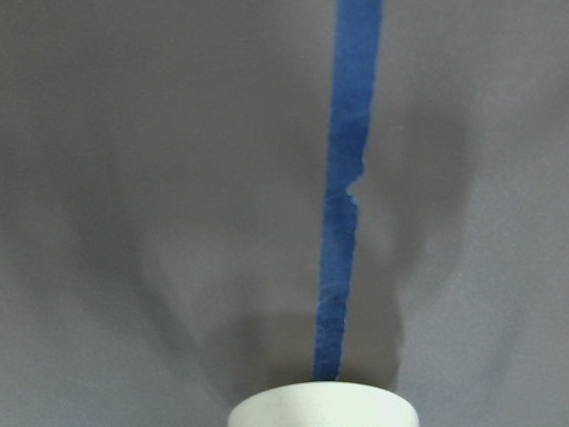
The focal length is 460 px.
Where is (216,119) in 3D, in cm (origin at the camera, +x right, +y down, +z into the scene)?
(-1.7, -2.3, 11.4)

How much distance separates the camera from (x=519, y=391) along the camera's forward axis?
0.562 ft

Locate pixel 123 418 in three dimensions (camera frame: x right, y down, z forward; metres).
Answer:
(-0.064, 0.081, 0.184)

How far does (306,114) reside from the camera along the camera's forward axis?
4.44 inches

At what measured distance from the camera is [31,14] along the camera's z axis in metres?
0.10

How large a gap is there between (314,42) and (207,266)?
0.07 metres

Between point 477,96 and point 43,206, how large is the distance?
0.384 ft

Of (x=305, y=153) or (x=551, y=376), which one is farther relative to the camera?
(x=551, y=376)

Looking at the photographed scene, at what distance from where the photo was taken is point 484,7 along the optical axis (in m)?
0.10

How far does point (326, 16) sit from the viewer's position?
0.10 m

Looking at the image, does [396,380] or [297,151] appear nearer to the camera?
[297,151]

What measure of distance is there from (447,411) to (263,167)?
126mm

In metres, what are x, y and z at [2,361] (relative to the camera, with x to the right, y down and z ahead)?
(-0.101, 0.053, 0.167)

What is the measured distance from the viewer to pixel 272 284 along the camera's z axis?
14.4 centimetres

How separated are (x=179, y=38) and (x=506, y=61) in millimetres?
74

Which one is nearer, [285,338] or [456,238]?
[456,238]

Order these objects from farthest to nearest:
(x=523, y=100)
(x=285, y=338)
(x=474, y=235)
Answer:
(x=285, y=338) → (x=474, y=235) → (x=523, y=100)

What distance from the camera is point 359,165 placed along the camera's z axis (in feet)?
0.40

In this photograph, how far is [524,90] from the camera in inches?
4.26

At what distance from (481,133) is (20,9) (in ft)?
0.36

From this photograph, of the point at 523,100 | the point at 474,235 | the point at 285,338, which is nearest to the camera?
the point at 523,100

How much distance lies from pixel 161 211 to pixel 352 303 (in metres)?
0.07

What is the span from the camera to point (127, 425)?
0.19m
